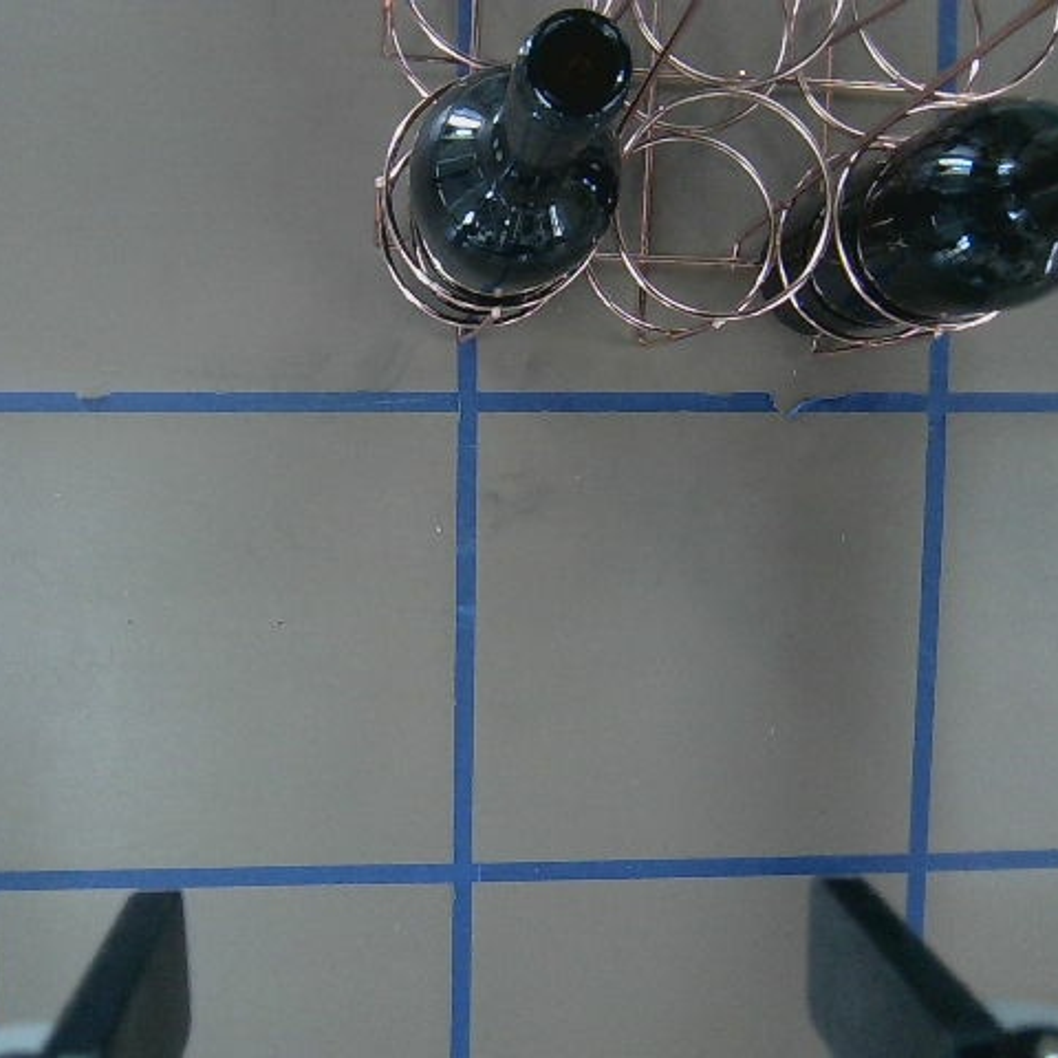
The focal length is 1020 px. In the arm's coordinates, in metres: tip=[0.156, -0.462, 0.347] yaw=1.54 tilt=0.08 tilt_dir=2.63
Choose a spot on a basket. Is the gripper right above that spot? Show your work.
Basket: at (699, 245)
Where the gripper would land: (417, 628)
Offset right in the picture ≈ 0.140 m
Offset up in the picture ≈ 0.187 m
Picture right, in the arm's axes = (cos(yaw), sin(yaw)) = (cos(1.54), sin(1.54)) = (0.031, 1.000)
Picture up, in the arm's axes = (-sin(yaw), cos(yaw)) = (-1.000, 0.031)
Move = offset right × picture right + offset up × picture up = 0.140 × (0.031, 1.000) + 0.187 × (-1.000, 0.031) = (-0.183, 0.146) m
Target = tip + move = (0.156, -0.462) + (-0.183, 0.146) = (-0.027, -0.316) m
Length of the move = √((-0.183)² + 0.146²) = 0.234 m
Lined up (within 0.02 m)? 0.234 ≥ 0.02, so no
